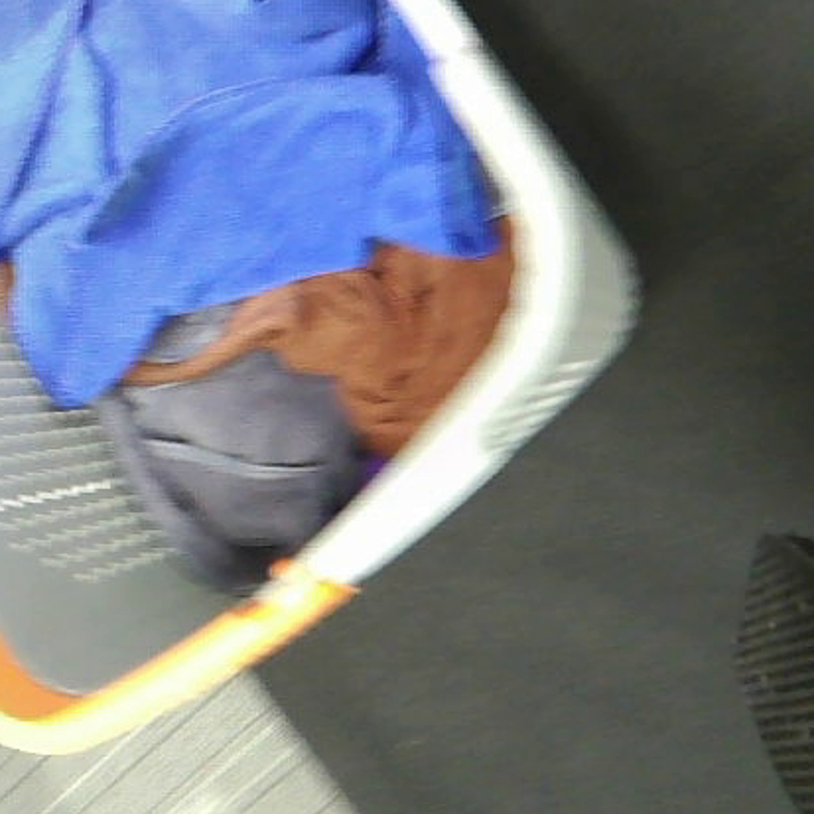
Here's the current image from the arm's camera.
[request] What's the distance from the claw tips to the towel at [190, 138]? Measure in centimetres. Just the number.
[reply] 31.7
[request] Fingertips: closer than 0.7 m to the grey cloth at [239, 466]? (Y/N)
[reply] Y
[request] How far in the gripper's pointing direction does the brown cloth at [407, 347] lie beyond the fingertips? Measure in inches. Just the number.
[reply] 10.5
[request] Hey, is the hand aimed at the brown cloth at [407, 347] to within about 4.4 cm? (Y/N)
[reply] N
